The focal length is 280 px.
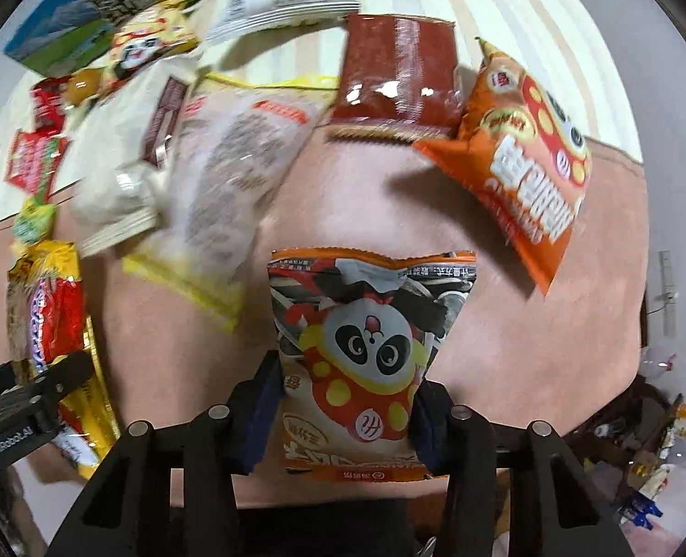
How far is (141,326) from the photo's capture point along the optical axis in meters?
0.12

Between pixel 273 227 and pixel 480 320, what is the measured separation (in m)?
0.11

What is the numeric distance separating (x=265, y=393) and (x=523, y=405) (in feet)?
0.43

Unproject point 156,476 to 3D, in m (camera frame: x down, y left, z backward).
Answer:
(0.052, 0.049, -0.050)

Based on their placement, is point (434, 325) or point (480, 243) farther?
point (480, 243)

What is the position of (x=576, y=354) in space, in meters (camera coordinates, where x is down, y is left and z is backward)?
(0.044, -0.140, -0.123)

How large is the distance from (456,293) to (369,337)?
0.092 ft

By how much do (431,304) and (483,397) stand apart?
0.08 m

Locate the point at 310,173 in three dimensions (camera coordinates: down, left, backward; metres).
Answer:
(-0.050, 0.015, -0.128)

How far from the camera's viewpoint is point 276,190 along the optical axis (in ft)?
0.41

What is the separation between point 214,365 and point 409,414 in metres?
0.09

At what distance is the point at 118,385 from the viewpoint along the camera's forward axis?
0.12 metres

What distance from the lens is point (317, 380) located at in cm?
8.6

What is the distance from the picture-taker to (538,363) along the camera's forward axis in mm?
123

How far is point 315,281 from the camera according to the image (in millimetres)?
81

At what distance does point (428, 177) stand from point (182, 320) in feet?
0.46

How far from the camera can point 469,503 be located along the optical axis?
0.04 meters

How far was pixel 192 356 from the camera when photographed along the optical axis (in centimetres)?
12.2

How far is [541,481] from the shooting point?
42 millimetres

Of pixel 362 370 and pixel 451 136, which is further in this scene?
pixel 451 136

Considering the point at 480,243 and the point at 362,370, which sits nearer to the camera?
the point at 362,370
